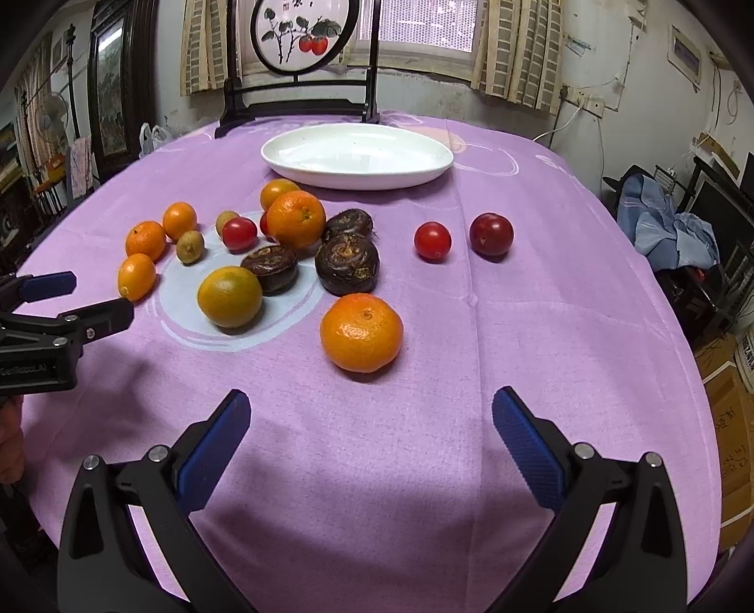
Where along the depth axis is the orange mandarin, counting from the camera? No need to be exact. Roughly 5 inches
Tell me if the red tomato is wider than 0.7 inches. Yes
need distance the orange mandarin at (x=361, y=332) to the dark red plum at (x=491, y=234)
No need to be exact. Roughly 6 inches
